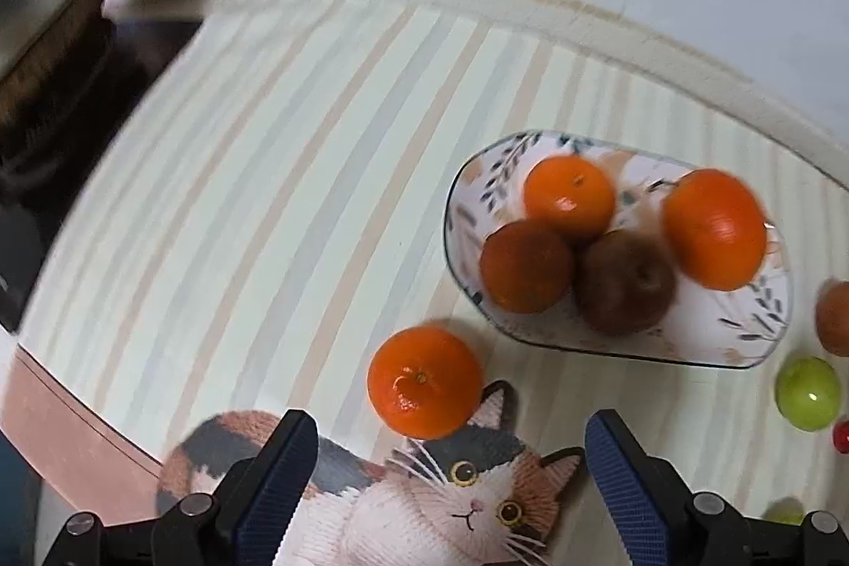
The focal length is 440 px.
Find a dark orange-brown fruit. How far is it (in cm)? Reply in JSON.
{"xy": [525, 266], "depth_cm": 23.7}
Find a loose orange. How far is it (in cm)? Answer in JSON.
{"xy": [425, 381], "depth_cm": 22.7}
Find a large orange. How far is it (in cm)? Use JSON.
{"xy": [715, 229], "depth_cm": 23.8}
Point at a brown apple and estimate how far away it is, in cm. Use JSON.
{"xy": [623, 283], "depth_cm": 23.3}
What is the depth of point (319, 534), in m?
0.24
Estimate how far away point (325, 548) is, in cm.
23.9
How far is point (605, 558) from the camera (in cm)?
24.0
